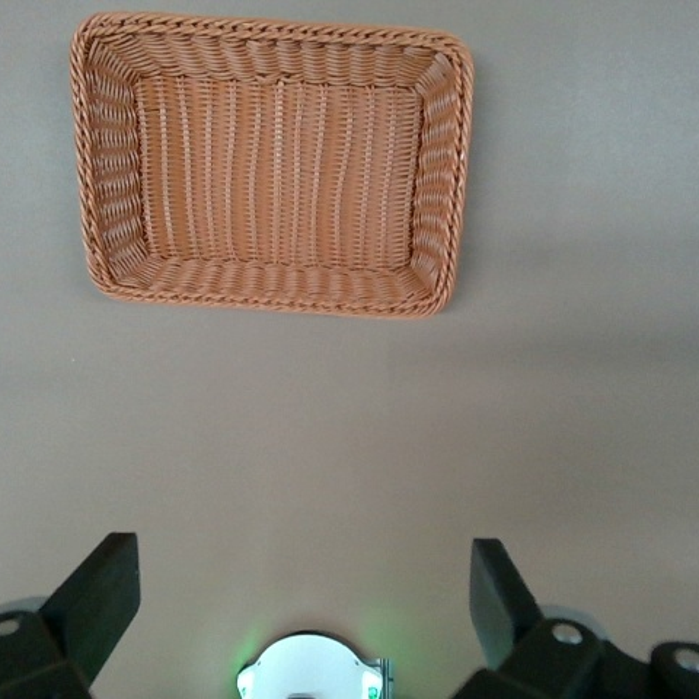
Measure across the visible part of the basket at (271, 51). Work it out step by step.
Actual size ≈ 34.6 cm
Opposite edges: (76, 153), (466, 177)
Size in the image = √((466 - 76)² + (177 - 153)²) = 391 px
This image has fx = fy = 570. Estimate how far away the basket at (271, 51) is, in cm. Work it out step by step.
Distance = focal length · actual size / size in the image = 570 · 34.6 / 391 = 50.4 cm
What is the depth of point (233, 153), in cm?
54.9
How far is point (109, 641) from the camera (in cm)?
13.4
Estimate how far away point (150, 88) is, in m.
0.533
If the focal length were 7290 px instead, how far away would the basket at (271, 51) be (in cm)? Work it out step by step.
Distance = focal length · actual size / size in the image = 7290 · 34.6 / 391 = 645.1 cm
